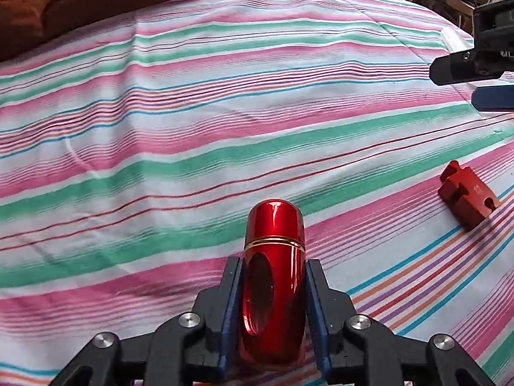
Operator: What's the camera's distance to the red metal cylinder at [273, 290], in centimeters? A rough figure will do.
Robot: Its depth is about 10 cm.
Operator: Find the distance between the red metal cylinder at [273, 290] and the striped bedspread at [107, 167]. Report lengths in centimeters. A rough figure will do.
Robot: Estimated: 12 cm.
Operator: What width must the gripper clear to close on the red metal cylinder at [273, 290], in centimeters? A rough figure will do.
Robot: Probably around 2 cm.
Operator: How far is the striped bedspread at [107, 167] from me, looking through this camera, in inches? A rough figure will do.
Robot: The striped bedspread at [107, 167] sits about 6 in away.
